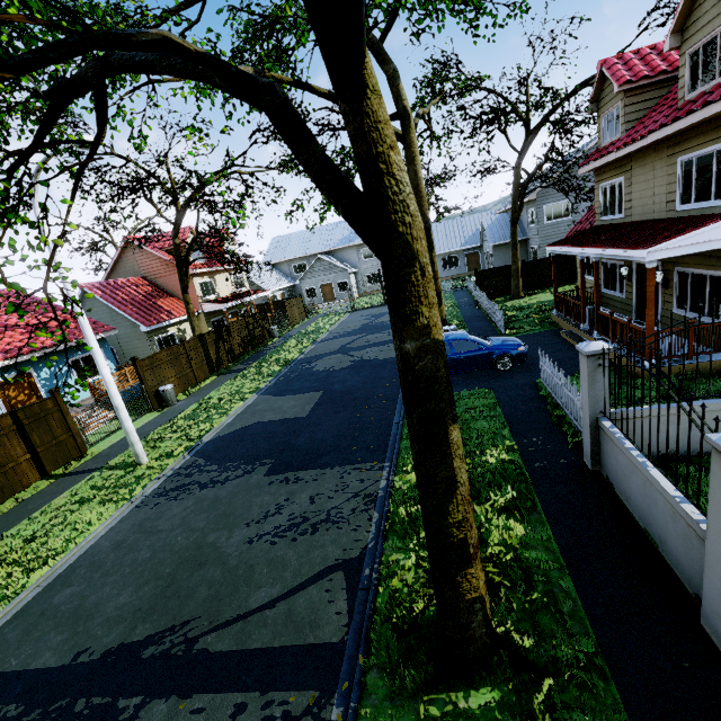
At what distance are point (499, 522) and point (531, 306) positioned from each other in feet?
56.2

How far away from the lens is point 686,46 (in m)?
9.13

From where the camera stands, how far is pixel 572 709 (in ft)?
12.2

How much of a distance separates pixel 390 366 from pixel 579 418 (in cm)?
900

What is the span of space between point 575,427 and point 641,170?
9.43 metres

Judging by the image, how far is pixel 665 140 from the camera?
1045 centimetres

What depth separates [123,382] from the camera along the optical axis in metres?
20.2

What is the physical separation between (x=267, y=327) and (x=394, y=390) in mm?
17819

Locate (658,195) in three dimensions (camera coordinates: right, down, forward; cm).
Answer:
(919, -509, 1112)

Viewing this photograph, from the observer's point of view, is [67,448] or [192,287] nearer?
[67,448]

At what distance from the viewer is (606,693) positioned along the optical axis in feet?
12.3

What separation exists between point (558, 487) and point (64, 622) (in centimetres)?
910

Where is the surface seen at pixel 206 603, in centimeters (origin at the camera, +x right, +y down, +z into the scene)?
(-257, 405, 602)

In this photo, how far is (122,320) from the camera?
2295 cm

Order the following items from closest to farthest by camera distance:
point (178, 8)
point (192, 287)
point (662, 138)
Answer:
1. point (662, 138)
2. point (178, 8)
3. point (192, 287)

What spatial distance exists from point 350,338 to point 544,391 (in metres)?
14.8

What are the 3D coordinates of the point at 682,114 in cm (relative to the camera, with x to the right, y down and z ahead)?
(798, -611, 895)

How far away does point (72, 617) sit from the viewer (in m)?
6.32

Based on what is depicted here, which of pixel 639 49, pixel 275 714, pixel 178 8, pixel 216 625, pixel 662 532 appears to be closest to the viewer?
pixel 275 714

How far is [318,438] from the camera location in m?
10.9

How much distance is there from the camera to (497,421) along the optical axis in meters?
9.36

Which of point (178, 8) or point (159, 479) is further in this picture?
point (178, 8)

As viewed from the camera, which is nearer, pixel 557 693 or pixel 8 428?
pixel 557 693
